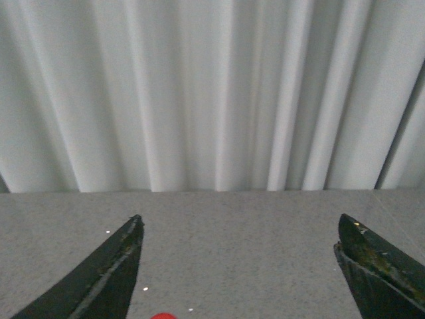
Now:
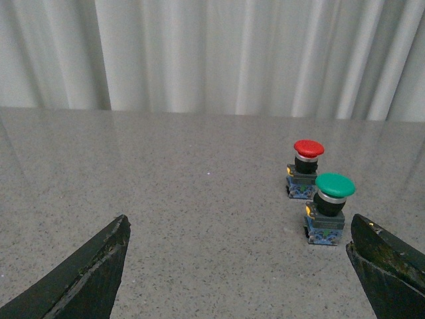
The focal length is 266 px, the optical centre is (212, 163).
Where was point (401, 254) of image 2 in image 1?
on the gripper
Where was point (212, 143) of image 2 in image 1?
hidden
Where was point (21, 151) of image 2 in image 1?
out of view
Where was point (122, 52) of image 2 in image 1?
[7, 137]
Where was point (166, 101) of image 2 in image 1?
[73, 180]
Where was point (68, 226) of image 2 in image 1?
out of view
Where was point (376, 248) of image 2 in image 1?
on the gripper
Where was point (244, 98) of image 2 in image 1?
[156, 177]
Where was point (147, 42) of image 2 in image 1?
[38, 122]
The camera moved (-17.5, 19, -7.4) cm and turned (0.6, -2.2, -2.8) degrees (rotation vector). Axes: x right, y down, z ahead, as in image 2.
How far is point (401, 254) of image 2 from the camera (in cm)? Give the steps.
Same point in image 1: it moves with the camera, so can't triangulate
Estimated depth ≈ 7.5 cm
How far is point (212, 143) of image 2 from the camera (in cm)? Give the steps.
Same point in image 1: hidden, so can't triangulate
Estimated depth ≈ 52.1 cm
